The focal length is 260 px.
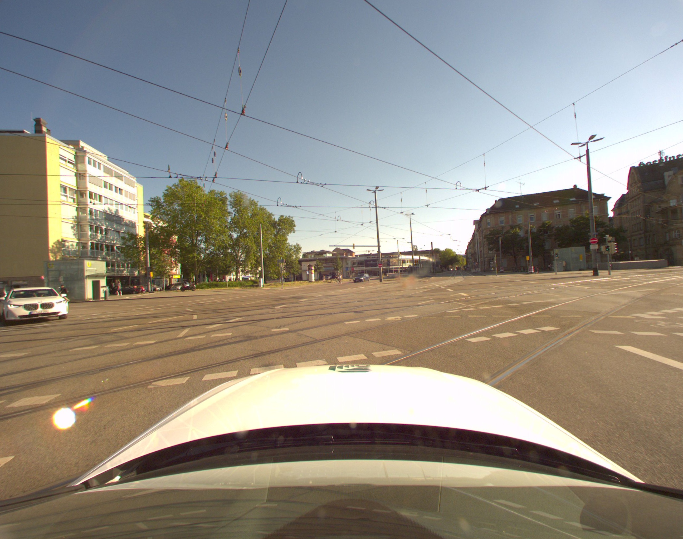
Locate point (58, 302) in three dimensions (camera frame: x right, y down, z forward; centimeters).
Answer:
(-1398, 167, 1242)

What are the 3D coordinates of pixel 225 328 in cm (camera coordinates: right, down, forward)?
(-386, 190, 818)

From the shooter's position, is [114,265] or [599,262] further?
[599,262]

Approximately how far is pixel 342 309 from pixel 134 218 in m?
59.3

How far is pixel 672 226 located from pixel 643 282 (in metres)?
62.8

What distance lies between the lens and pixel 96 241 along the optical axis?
4150cm

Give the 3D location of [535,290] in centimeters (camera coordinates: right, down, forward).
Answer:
(1116, 129, 1506)

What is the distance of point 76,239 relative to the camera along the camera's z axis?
130ft

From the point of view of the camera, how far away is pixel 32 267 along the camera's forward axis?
1378 inches

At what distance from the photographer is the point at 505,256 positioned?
6577cm

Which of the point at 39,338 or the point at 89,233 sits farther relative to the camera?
the point at 89,233

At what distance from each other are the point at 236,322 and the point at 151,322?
4.06 metres

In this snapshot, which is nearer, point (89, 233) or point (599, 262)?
point (89, 233)

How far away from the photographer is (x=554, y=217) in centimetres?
6191

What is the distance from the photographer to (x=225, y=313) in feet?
38.3

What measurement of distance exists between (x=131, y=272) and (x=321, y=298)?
168 feet

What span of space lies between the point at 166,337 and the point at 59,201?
1912 inches

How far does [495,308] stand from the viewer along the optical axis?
9.10m

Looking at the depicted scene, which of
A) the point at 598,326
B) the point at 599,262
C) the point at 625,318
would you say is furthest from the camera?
the point at 599,262

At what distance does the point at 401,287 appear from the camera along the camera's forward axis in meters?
24.5

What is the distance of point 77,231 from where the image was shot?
3978cm

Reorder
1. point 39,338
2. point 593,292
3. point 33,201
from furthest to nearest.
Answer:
point 33,201
point 593,292
point 39,338

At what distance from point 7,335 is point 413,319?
14320 millimetres
